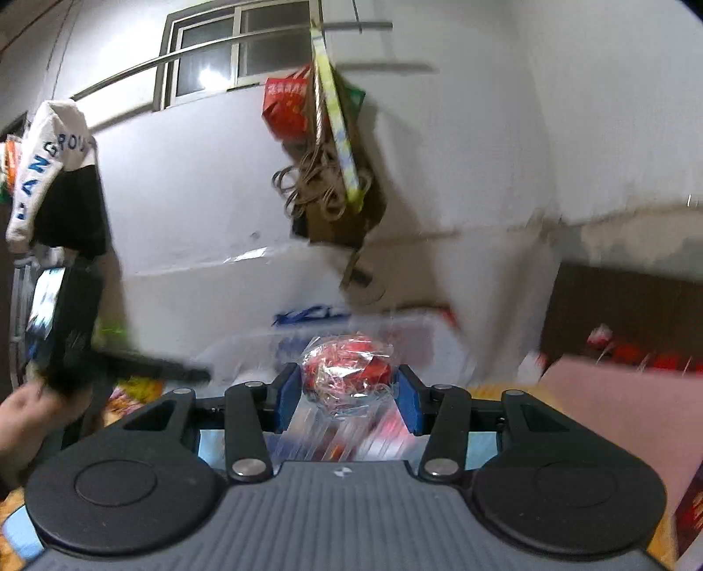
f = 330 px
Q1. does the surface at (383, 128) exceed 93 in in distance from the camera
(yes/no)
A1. No.

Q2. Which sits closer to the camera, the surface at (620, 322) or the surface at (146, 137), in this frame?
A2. The surface at (620, 322).

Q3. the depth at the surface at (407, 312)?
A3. 46.2 in.

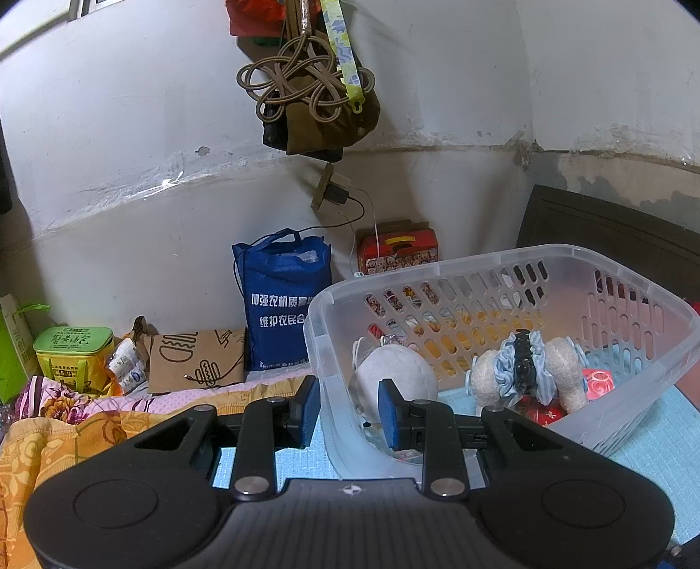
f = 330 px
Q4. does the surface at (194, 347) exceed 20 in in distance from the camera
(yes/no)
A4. Yes.

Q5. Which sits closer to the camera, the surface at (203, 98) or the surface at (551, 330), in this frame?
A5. The surface at (551, 330).

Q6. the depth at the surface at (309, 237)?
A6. 37.5 in.

